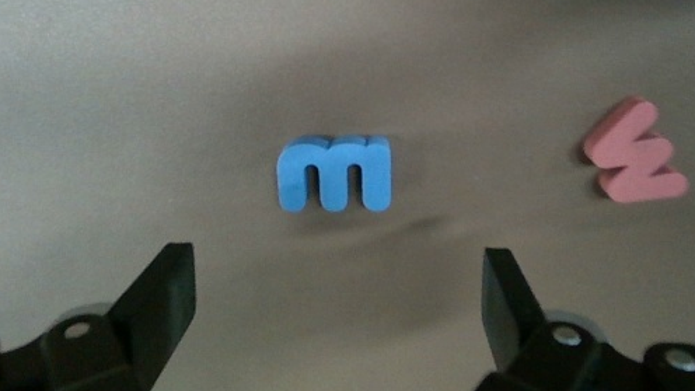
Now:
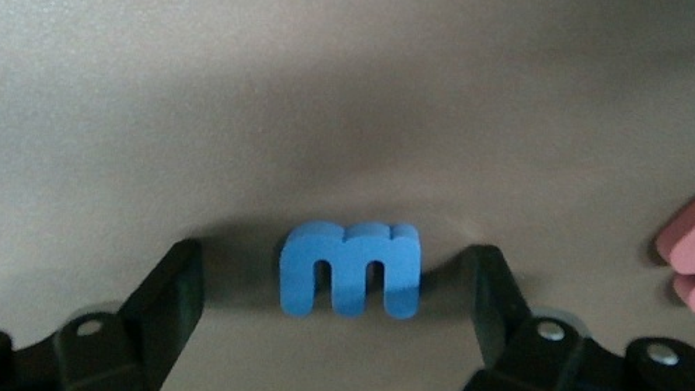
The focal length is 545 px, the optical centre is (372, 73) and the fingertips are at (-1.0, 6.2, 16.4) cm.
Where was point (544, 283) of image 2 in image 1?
[494, 182]
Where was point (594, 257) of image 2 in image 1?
[534, 159]
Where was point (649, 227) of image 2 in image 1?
[576, 132]
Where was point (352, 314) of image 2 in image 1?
[336, 208]
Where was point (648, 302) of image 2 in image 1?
[578, 195]
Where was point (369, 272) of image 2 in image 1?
[350, 174]
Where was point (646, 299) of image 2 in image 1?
[577, 193]
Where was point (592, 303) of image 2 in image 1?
[533, 198]
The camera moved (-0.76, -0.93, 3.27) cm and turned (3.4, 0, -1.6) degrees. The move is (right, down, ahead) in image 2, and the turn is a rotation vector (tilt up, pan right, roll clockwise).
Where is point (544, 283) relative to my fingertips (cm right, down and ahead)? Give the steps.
Same point in image 1: (494, 182)
Lens distortion: small
Without the rotation = (494, 182) rotated by (-3.4, 0, 1.6) degrees = (492, 220)
Parallax in y = 220 − 283 = -63 px
Pixels from centre = 220 − 73 = 147 px
Depth = (focal length × move down − pixels from centre × move ahead) ÷ parallax = (545 × (-0.93) − 147 × 3.27) ÷ (-63) = (-506.85 − 480.69) ÷ (-63) = -987.54 ÷ (-63) = 15.7 cm
Right of the camera = (x − centre x) × depth ÷ focal length = (544 − 372) × 15.7 ÷ 545 = 5.0 cm
Down from the camera = (y − centre y) × depth ÷ focal length = (283 − 73) × 15.7 ÷ 545 = 6.0 cm
Offset = (right, down, depth) − fingertips = (5.0, 6.0, 15.7) − (-1.0, 6.2, 16.4) = (6.0, -0.2, -0.7) cm
Would the fingertips close on that exact spot? no
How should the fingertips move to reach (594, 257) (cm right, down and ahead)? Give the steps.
Same point in image 1: (534, 159)
Lens distortion: small
Without the rotation = (534, 159) rotated by (-3.4, 0, 1.6) degrees = (533, 197)
Parallax in x = 533 − 594 = -61 px
Pixels from centre = 533 − 372 = 161 px
Depth = (focal length × move right − pixels from centre × move ahead) ÷ parallax = (545 × (-0.76) − 161 × 3.27) ÷ (-61) = (-414.2 − 526.47) ÷ (-61) = -940.67 ÷ (-61) = 15.4 cm
Right of the camera = (x − centre x) × depth ÷ focal length = (594 − 372) × 15.4 ÷ 545 = 6.3 cm
Down from the camera = (y − centre y) × depth ÷ focal length = (257 − 73) × 15.4 ÷ 545 = 5.2 cm
Offset = (right, down, depth) − fingertips = (6.3, 5.2, 15.4) − (-1.0, 6.2, 16.4) = (7.3, -1.0, -1.0) cm
Would the fingertips close on that exact spot? no
